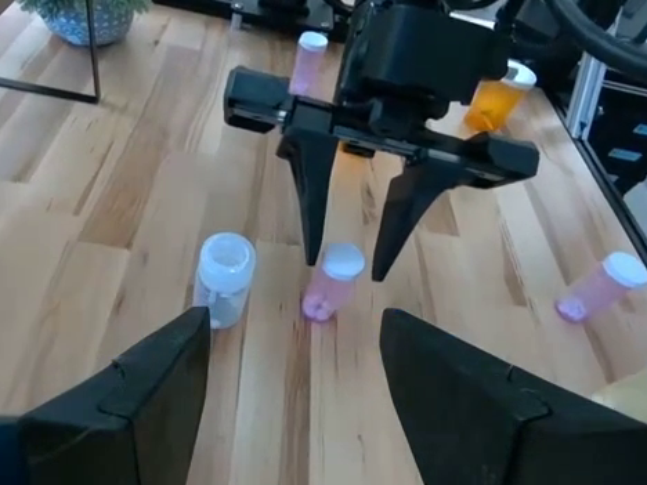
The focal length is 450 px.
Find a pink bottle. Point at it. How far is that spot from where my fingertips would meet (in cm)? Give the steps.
Where the fingertips would meet: at (304, 331), depth ≈ 11.0 cm
Pink bottle: at (621, 275), depth ≈ 31.5 cm
Ahead = object depth - fingertip depth = 31.5 - 11.0 = 20.5 cm
Right of the fingertips ≈ 24.5 cm
Down from the fingertips ≈ -0.3 cm
Straight-line distance = sqrt(ahead^2 + right^2 + down^2) = sqrt(20.5^2 + 24.5^2 + (-0.3)^2) = 31.9 cm
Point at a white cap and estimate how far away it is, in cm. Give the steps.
Pixel: (344, 257)
Opposite edges: (322, 261), (364, 261)
Span in pixels = 364 - 322 = 42 px
Physical span ≈ 2.5 cm
Depth = focal length * physical span / span in pixels = 450 * 2.5 / 42 = 26.8 cm
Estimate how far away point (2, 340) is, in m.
0.27
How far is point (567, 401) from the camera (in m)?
0.06
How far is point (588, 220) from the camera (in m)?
0.44
